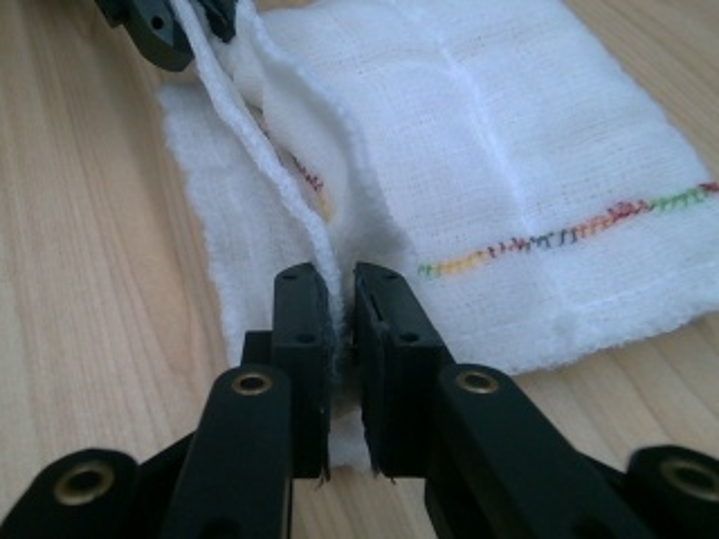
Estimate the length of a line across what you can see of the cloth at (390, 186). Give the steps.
Real size ≈ 14.0 cm
Edge pixels: (189, 186), (717, 186)
Apparent size = 717 - 189 = 528 px
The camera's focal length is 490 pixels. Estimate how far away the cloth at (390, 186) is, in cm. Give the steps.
Depth = focal length * real size / apparent size = 490 * 14.0 / 528 = 13.0 cm
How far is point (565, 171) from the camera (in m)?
0.13
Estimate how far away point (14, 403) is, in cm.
12.3
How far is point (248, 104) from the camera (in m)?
0.13
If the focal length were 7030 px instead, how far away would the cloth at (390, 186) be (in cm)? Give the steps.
Depth = focal length * real size / apparent size = 7030 * 14.0 / 528 = 186.4 cm
